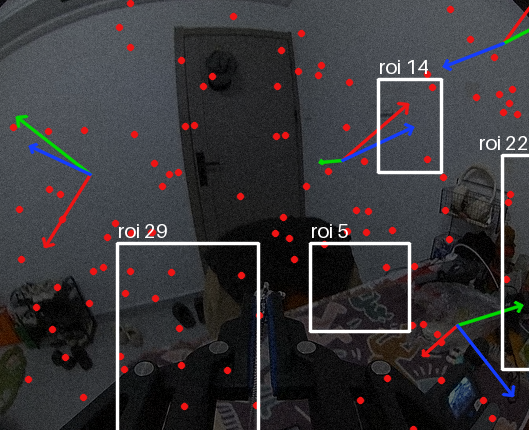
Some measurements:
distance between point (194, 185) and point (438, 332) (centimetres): 152.6
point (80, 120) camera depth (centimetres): 114.2
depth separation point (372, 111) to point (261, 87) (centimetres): 47.1
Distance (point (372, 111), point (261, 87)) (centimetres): 83.0
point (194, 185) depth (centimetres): 156.8
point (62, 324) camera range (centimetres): 116.0
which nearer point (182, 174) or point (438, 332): point (438, 332)
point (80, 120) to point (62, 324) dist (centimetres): 144.1
